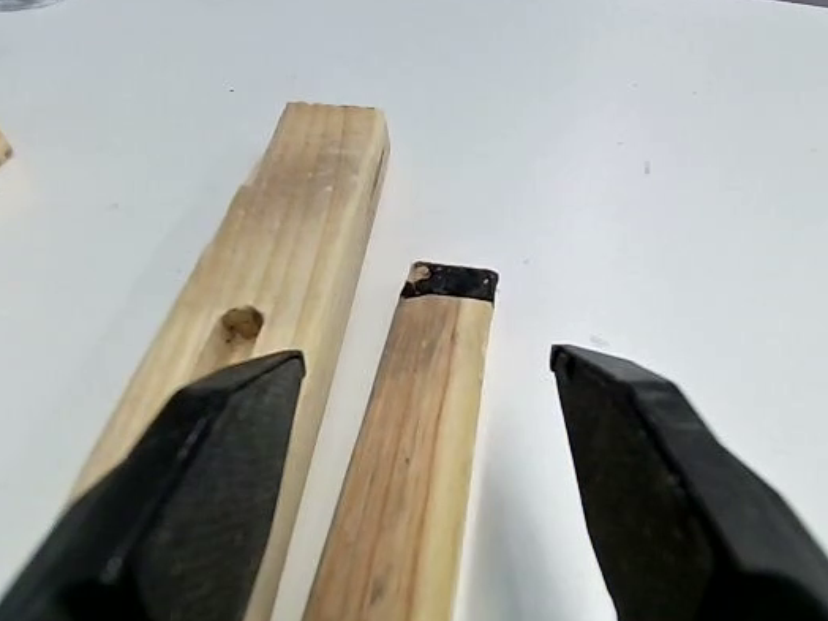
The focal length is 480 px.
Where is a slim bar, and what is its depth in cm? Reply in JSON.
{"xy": [419, 489], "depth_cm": 9.6}
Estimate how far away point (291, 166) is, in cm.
14.8
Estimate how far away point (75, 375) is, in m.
0.129
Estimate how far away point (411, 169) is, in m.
0.185
